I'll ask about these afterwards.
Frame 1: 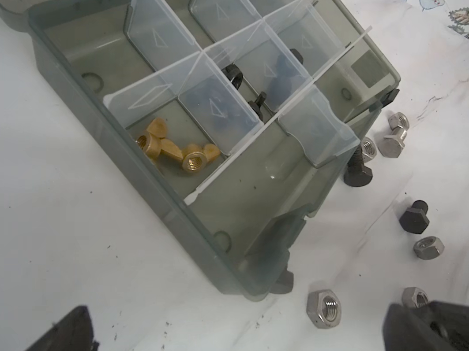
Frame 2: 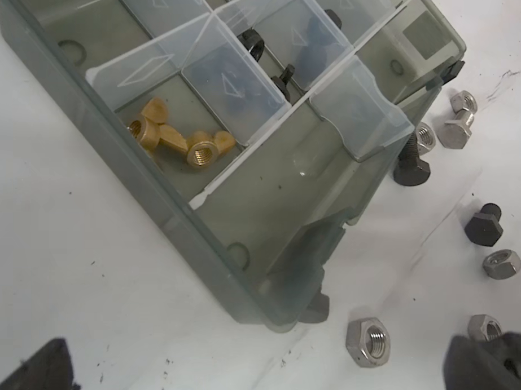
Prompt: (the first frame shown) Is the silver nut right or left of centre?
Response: Right.

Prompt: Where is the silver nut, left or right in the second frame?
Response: Right.

